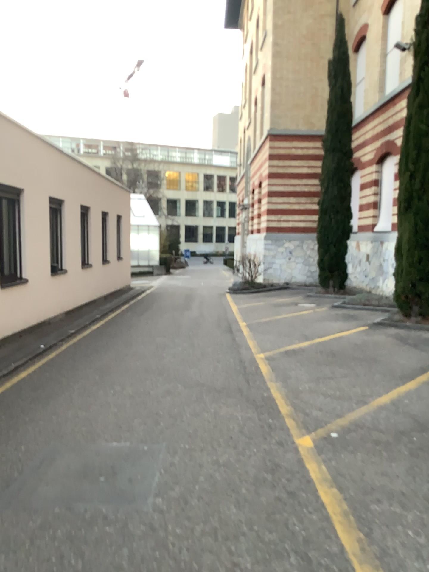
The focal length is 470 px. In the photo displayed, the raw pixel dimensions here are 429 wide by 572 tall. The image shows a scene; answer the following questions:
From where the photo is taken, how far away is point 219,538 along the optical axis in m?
2.68

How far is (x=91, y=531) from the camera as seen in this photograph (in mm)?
2713

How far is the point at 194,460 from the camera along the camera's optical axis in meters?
3.64

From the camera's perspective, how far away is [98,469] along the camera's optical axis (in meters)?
3.49

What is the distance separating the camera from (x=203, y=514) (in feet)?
9.55

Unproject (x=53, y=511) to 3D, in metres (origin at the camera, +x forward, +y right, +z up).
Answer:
(2.92, -1.00, -1.44)

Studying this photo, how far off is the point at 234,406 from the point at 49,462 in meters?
1.88

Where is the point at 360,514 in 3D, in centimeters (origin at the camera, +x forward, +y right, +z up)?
(288, 90, -144)

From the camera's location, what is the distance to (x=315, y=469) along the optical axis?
11.3ft

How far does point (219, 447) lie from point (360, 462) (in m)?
1.11

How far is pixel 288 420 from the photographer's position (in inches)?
172

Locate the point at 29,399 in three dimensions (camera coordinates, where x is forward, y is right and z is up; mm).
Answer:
(4859, -1915, -1248)

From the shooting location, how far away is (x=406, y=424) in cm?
425

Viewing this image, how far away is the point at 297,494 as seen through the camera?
3115 millimetres
